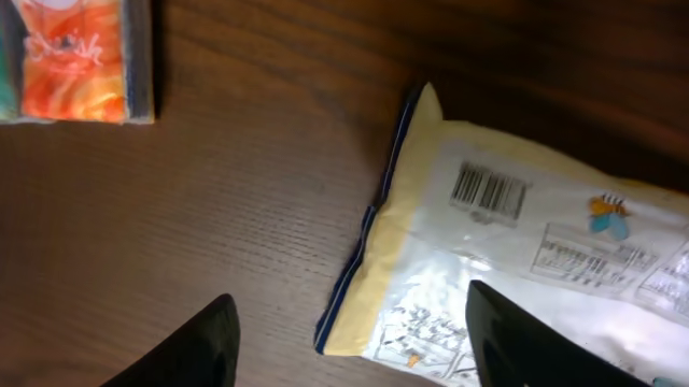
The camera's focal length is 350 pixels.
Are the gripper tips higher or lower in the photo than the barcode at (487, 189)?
The gripper tips are lower in the photo.
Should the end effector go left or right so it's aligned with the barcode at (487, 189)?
I'd say right.
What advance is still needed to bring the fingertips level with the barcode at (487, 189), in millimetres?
Something like 52 millimetres.
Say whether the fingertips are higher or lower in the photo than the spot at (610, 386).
The fingertips are higher in the photo.
